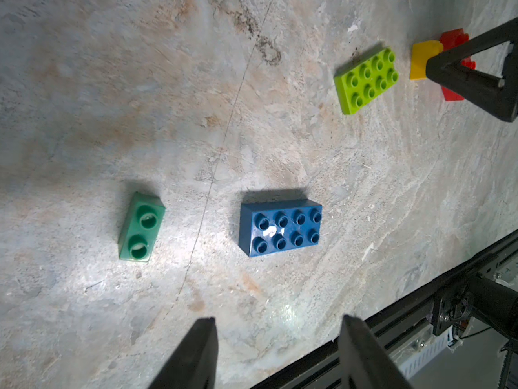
| in-plane offset from the tool axis to the lime green brick near column 372, row 76 (cm) | right 8, up 6 |
| the blue brick near column 278, row 225 depth (from camera) (cm) | 19 |
| the lime green brick near column 372, row 76 along-axis offset from the jaw tips (cm) | 17 |
